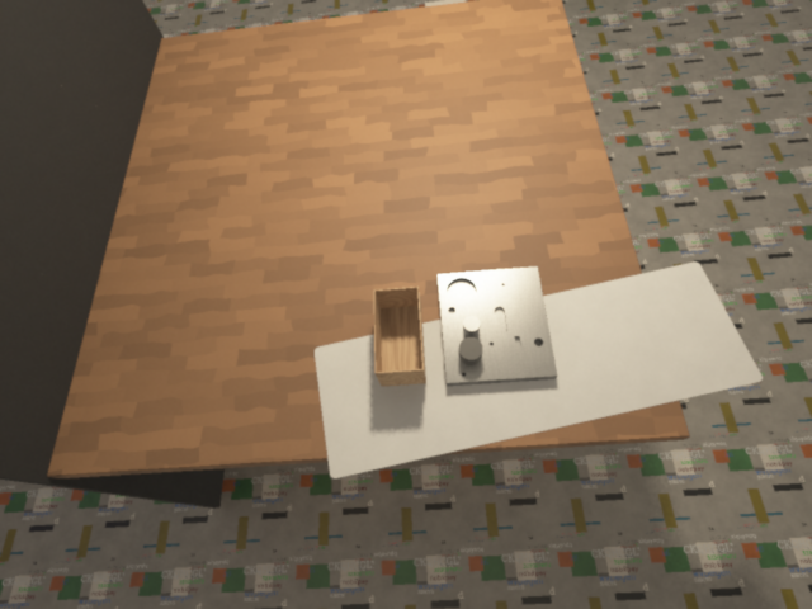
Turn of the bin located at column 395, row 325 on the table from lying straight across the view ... 87°
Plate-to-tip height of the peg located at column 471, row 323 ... 24mm
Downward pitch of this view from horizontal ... 64°
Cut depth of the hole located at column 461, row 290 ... 9mm
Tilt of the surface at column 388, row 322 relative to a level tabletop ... 0°
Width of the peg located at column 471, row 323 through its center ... 28mm
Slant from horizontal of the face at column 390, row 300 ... 90°
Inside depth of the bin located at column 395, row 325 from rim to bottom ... 70mm
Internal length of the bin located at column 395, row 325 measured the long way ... 141mm
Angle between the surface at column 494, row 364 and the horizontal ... 0°
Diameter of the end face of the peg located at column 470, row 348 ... 38mm
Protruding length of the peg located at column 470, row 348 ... 27mm
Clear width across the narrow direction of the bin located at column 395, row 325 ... 72mm
